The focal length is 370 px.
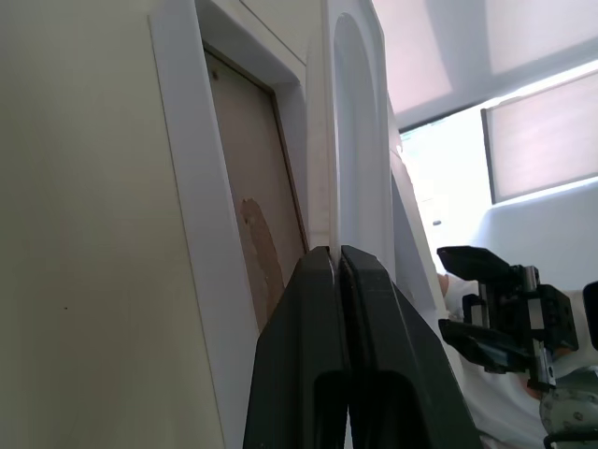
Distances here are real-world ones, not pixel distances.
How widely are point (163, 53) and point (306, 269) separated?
0.12m

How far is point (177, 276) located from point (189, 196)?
0.03m

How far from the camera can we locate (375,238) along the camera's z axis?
0.587ft

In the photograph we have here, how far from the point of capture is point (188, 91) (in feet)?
0.51

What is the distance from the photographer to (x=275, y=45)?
0.27m

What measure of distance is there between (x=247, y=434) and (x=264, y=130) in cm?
20.5

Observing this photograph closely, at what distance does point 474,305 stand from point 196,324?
25.2cm

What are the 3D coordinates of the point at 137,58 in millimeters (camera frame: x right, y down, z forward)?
(-62, -65, 141)

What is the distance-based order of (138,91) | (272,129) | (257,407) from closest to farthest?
1. (257,407)
2. (138,91)
3. (272,129)

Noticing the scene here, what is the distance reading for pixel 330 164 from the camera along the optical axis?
3.59 inches

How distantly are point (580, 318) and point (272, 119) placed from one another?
10.47 inches

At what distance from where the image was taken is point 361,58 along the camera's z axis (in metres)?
0.17

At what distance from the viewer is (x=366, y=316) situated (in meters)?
0.07

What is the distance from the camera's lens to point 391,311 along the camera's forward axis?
66mm

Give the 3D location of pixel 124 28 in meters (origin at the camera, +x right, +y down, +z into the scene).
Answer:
(-0.067, -0.076, 0.139)

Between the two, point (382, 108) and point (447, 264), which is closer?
point (382, 108)

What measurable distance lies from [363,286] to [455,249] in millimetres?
239

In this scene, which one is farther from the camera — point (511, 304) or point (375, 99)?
point (511, 304)

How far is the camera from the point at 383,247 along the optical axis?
0.602ft

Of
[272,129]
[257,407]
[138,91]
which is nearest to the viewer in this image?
[257,407]

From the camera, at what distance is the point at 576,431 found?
288 millimetres

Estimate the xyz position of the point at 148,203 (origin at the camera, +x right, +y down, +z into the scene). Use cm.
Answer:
(-5.2, -0.8, 12.7)

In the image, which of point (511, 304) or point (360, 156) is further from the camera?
point (511, 304)
